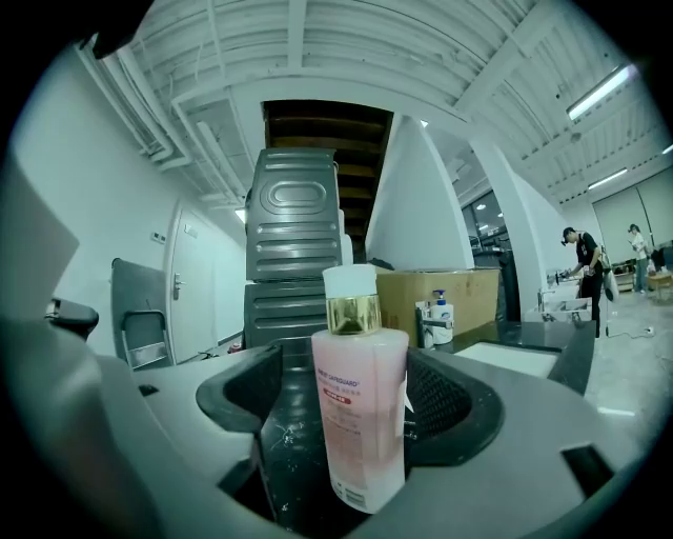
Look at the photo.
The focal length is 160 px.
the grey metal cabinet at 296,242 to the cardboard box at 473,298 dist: 85.8 centimeters
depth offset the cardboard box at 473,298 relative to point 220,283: -203.9 centimeters
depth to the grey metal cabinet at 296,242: 75.2 centimeters
